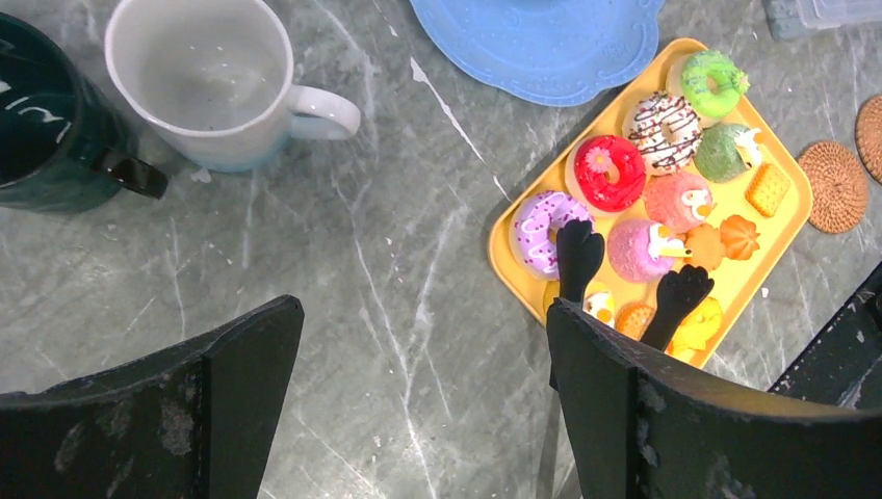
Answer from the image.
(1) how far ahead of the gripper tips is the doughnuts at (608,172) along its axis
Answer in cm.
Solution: 21.0 cm forward.
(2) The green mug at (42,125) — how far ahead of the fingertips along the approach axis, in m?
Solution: 0.151 m more.
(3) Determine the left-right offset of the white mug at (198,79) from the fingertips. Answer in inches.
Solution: Looks like 6.1 in left.
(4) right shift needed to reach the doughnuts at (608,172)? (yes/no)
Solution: Yes
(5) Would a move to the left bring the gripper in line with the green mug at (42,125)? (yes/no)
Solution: Yes
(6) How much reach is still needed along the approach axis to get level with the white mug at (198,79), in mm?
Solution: Around 191 mm to go.
